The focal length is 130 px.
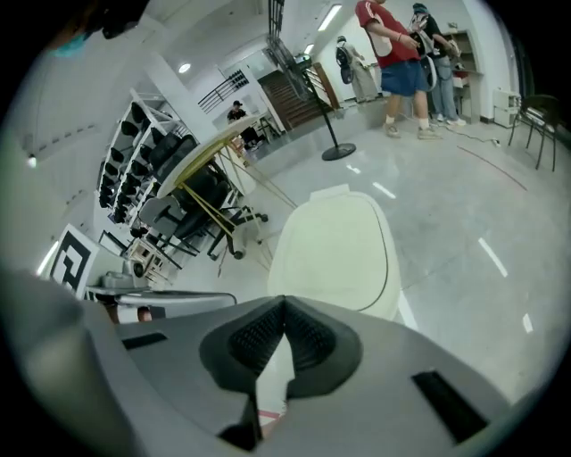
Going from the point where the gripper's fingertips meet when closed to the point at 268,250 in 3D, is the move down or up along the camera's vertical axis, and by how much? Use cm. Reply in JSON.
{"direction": "down", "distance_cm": 9.0}

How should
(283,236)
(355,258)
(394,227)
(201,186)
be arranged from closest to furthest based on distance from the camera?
1. (355,258)
2. (283,236)
3. (394,227)
4. (201,186)

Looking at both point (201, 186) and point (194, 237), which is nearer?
point (201, 186)

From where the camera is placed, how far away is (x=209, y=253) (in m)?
1.137

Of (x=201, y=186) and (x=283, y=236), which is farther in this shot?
(x=201, y=186)

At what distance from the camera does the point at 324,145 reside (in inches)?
65.19

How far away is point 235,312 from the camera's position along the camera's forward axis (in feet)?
0.257

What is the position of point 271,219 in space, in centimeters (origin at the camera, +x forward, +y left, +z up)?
(113.5, 14.1, 8.8)

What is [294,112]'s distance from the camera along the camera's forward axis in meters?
2.858

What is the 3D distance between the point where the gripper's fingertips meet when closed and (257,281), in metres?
0.739

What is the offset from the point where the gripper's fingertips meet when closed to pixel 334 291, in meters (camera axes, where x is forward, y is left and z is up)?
(0.063, -0.070, -0.032)

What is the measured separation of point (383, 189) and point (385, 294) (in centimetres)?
85.4

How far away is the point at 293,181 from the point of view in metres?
1.417

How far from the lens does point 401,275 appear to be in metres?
0.430

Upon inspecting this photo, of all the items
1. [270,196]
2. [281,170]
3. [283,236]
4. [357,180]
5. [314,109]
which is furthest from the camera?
[314,109]

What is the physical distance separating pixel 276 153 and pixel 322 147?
0.652m

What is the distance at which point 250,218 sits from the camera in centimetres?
113.9

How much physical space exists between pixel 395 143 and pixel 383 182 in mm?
736

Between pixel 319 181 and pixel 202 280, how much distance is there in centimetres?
141.2

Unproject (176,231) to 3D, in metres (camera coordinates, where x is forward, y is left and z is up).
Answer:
(0.795, 0.797, -0.016)

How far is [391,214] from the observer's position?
2.021ft

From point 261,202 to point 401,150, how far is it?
1.488 metres

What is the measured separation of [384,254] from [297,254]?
0.138 metres

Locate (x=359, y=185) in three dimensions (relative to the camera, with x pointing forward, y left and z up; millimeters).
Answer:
(876, -516, 318)

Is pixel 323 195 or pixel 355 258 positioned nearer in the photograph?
pixel 355 258

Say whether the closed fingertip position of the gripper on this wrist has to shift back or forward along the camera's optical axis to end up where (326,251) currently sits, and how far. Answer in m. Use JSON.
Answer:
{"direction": "forward", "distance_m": 0.109}

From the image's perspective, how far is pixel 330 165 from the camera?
126.8 cm
